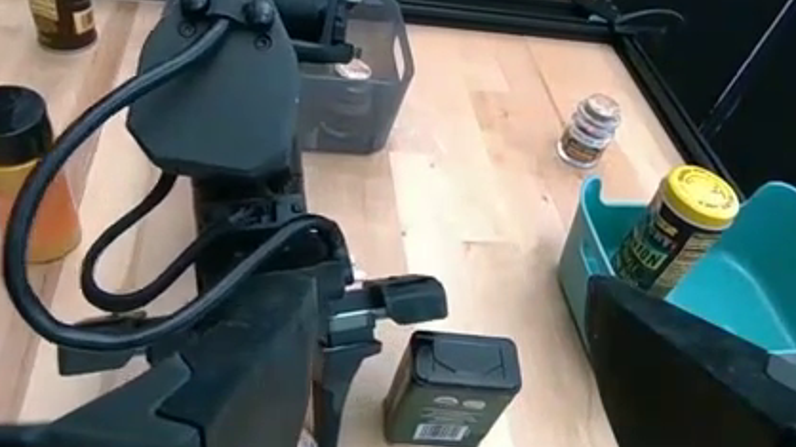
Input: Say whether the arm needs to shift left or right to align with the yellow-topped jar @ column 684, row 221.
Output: right
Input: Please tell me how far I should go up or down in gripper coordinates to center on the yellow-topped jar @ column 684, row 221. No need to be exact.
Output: 10 cm down
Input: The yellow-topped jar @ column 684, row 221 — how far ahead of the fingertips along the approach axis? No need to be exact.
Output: 27 cm
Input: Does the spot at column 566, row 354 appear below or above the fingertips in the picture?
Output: below
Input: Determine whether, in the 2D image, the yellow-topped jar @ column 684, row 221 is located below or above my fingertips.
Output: above
